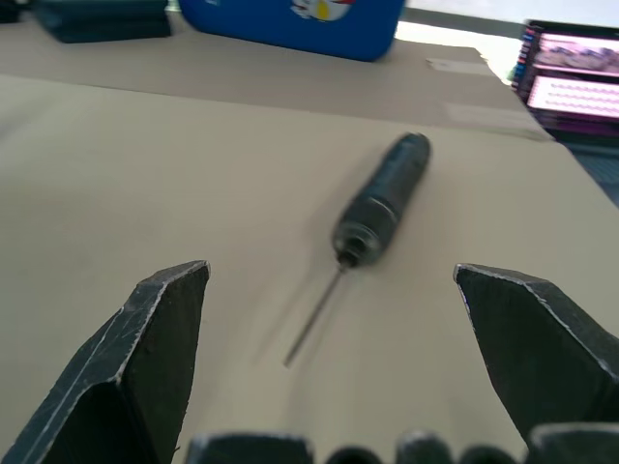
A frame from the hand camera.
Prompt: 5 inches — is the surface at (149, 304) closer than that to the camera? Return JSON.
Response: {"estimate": true}

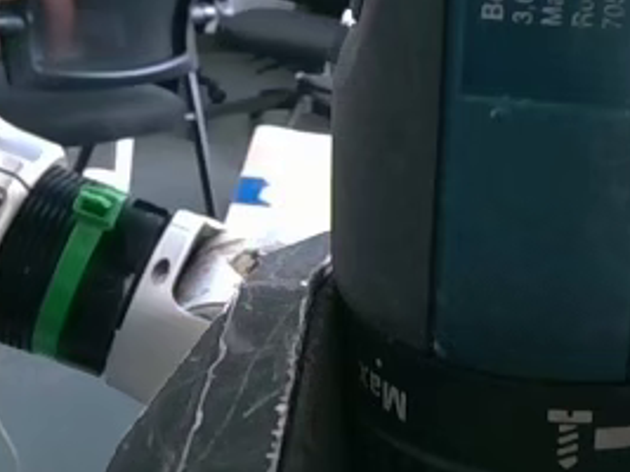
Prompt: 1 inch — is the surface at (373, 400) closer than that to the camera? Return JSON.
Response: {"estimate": false}

